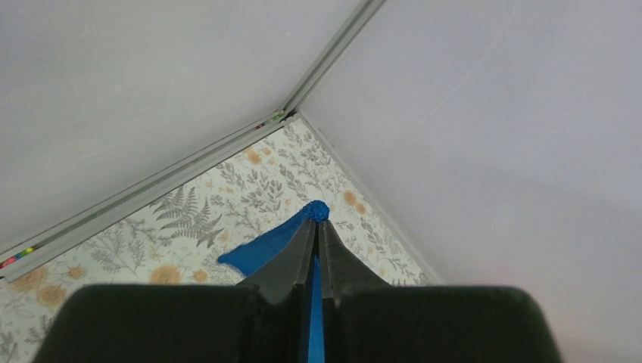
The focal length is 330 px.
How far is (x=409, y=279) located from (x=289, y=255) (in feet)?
2.542

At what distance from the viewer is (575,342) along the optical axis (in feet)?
2.353

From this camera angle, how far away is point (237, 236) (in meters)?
0.615

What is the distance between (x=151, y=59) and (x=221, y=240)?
35.7 cm

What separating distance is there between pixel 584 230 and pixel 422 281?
36.9cm

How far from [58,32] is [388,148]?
2.037 feet

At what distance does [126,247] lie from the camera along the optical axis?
50.8cm

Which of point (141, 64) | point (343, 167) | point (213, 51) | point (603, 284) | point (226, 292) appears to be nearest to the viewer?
point (226, 292)

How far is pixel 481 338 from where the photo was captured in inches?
1.22

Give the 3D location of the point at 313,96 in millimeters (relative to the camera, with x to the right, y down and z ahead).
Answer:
(-21, -215, 797)

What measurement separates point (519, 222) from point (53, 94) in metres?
0.748

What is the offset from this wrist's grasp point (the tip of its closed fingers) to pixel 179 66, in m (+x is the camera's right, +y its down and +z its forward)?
(-0.159, -0.153, 0.217)

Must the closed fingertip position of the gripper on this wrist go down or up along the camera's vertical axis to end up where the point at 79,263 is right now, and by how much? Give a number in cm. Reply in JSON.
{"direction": "down", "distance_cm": 9.6}

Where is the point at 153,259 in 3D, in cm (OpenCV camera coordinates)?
(-27.3, 12.1, 52.3)

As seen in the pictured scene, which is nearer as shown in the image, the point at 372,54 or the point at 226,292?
the point at 226,292

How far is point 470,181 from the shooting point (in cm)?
67.1

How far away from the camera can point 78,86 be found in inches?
11.12

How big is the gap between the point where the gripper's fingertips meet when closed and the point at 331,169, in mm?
672

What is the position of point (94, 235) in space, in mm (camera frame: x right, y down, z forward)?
(-349, 79, 493)

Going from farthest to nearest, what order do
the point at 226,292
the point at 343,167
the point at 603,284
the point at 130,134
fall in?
the point at 343,167, the point at 603,284, the point at 130,134, the point at 226,292

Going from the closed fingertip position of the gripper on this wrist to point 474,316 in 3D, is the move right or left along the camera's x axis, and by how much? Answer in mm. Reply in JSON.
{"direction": "right", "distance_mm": 18}

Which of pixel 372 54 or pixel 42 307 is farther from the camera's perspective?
pixel 372 54

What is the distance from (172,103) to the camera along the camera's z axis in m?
0.422

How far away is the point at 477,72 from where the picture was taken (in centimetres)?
56.3

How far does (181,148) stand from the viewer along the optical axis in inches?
22.86

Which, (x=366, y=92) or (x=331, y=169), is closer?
(x=366, y=92)

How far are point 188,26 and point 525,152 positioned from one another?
1.872 feet
